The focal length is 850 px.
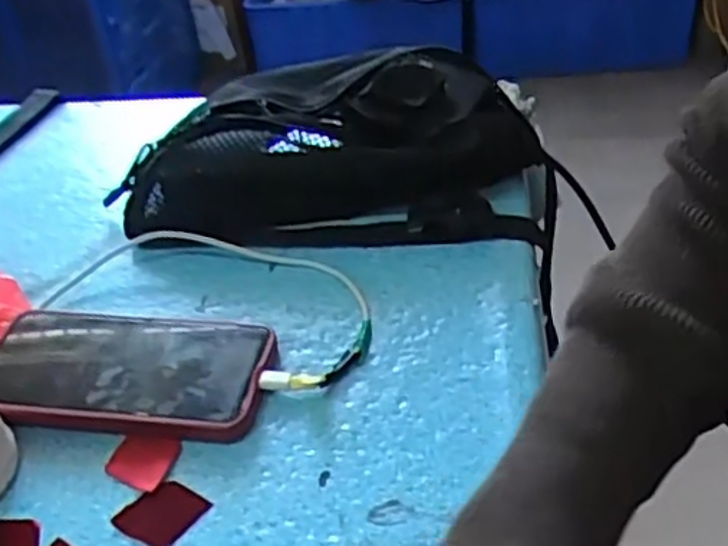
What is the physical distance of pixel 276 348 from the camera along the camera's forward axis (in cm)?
48.7

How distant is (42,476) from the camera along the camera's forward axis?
441mm

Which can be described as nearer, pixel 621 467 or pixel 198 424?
pixel 621 467

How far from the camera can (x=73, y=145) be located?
67.9 cm

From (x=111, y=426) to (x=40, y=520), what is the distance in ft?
0.189

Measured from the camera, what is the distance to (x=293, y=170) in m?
0.557

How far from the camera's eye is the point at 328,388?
460 millimetres

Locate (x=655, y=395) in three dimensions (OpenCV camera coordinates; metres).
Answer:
(0.119, 0.050, 0.341)

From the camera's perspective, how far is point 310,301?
0.515 meters

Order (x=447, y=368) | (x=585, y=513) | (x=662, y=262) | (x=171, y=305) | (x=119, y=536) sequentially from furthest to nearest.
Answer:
(x=171, y=305) → (x=447, y=368) → (x=119, y=536) → (x=662, y=262) → (x=585, y=513)

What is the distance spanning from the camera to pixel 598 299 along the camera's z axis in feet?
1.213

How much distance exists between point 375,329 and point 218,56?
1.961 metres

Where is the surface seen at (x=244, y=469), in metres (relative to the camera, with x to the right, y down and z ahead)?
(-0.060, 0.098, 0.427)

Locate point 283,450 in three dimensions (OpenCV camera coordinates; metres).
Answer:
(-0.041, 0.091, 0.435)

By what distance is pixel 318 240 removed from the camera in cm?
55.7

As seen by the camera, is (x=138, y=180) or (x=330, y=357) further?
(x=138, y=180)

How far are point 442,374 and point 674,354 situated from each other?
14.8 cm

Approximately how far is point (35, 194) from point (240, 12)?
1.610 meters

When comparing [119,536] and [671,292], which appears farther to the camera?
[119,536]

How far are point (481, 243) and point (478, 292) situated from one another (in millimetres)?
44

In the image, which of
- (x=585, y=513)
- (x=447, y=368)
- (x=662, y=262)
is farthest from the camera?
(x=447, y=368)

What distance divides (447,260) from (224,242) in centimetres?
14.3

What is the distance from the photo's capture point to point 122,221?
575 millimetres
